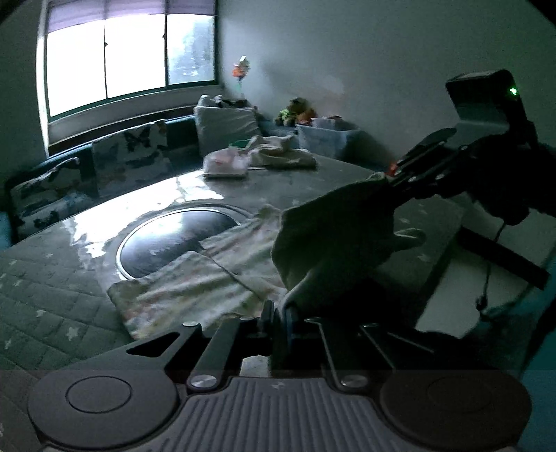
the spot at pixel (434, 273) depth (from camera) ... 13.9 inches
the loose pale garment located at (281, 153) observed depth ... 30.6 inches
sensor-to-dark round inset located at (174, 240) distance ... 16.7 inches
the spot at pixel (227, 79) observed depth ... 99.8 inches
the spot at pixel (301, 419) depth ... 1.8 inches
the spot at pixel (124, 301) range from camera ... 11.3 inches
